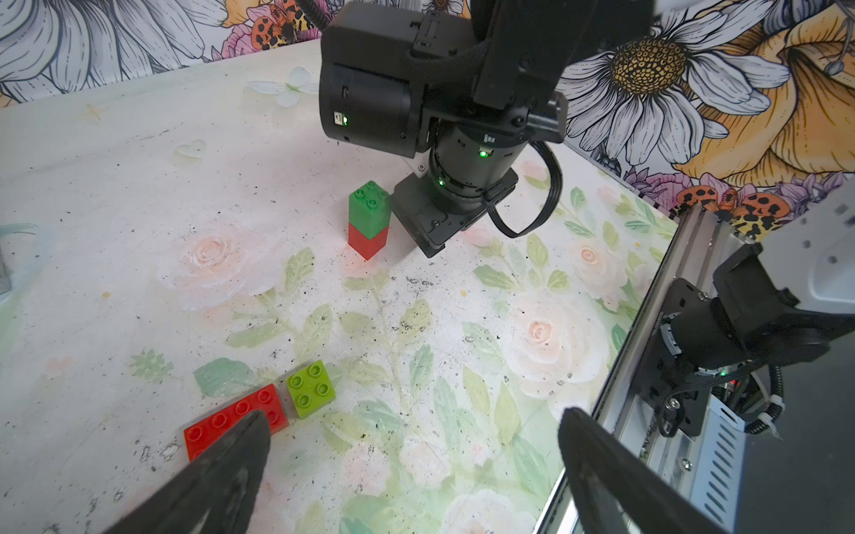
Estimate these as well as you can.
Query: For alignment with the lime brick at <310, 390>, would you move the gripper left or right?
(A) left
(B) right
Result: (A)
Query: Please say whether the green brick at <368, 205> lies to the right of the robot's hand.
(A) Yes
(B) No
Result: (B)
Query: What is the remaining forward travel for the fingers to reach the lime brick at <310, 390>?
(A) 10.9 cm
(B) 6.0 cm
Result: (A)
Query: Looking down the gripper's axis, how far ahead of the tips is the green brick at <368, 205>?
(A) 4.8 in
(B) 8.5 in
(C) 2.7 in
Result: (B)
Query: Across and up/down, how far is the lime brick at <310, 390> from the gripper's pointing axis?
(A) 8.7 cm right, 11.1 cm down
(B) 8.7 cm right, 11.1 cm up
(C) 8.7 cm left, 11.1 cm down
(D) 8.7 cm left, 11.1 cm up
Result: (C)
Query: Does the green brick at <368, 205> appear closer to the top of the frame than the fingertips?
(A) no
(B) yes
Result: (B)
